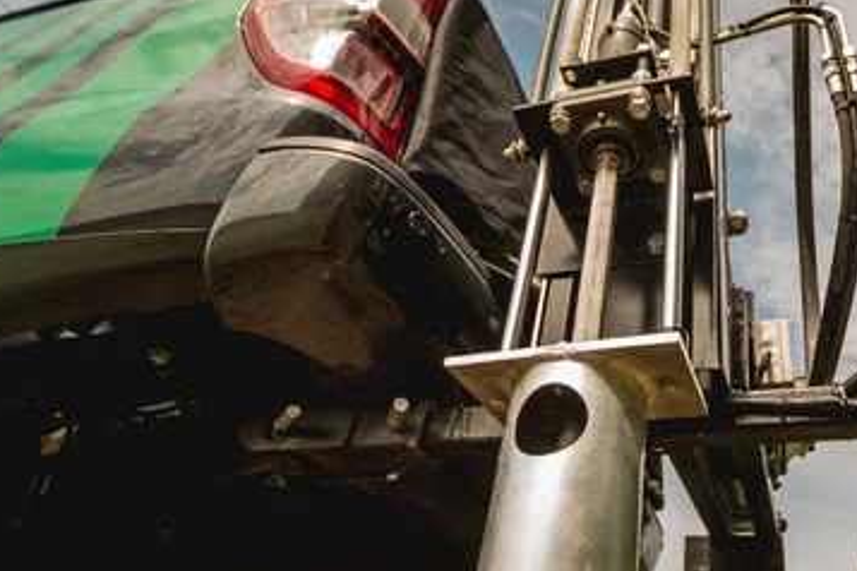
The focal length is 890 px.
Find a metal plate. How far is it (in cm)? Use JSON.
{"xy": [613, 353], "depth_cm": 99.5}
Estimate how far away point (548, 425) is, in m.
1.05
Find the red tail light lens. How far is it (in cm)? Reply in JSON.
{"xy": [351, 27], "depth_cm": 151.6}
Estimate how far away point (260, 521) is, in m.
1.87
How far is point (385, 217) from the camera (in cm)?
128.8
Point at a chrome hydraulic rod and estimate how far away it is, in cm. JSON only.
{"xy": [598, 245], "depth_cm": 115.1}
